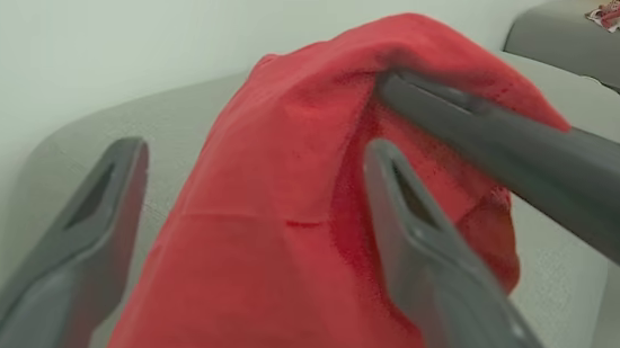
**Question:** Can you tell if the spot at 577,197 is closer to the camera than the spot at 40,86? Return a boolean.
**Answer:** true

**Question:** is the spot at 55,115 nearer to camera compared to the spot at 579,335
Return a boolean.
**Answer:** false

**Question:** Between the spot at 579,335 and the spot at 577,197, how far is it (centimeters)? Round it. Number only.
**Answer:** 39

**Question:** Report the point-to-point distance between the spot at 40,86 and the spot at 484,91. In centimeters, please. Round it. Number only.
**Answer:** 57

